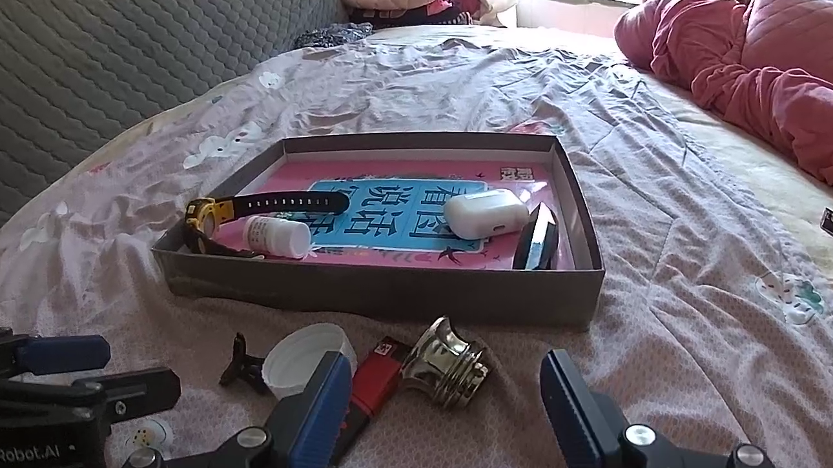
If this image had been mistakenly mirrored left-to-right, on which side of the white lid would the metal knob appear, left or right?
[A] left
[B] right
A
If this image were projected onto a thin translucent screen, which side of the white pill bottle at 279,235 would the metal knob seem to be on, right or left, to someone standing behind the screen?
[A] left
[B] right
A
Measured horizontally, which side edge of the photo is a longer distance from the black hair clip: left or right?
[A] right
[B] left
A
